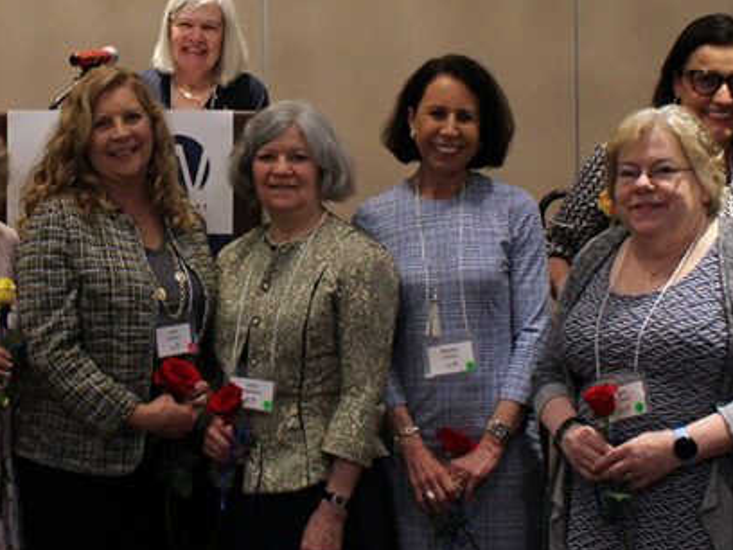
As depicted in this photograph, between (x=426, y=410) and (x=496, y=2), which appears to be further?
(x=496, y=2)

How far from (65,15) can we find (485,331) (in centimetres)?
401

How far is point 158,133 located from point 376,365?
2.38ft

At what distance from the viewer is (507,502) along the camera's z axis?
2.82 meters

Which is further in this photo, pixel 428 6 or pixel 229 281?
pixel 428 6

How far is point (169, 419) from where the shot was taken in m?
2.56

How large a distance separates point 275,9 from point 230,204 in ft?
11.1

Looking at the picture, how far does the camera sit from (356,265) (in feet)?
8.91

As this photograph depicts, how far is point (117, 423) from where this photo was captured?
2.55 meters

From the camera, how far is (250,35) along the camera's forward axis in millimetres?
6167

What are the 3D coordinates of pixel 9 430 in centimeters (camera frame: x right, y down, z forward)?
(-79, 35, 267)

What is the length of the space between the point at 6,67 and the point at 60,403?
3.93 meters

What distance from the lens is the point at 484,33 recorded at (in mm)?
6322

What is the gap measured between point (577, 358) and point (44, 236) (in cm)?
115

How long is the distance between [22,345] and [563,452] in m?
1.16

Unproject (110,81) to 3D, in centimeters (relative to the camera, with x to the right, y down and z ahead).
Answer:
(-57, -44, 273)

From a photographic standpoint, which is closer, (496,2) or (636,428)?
(636,428)

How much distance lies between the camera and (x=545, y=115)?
636cm

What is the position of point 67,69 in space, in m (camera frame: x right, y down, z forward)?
(-1.54, -1.07, 6.24)

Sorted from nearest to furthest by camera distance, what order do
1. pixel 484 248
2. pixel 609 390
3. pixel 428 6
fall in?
pixel 609 390 < pixel 484 248 < pixel 428 6

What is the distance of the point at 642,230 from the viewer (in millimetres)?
2548

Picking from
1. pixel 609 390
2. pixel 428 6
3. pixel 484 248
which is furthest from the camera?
pixel 428 6

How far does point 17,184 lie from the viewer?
9.61ft
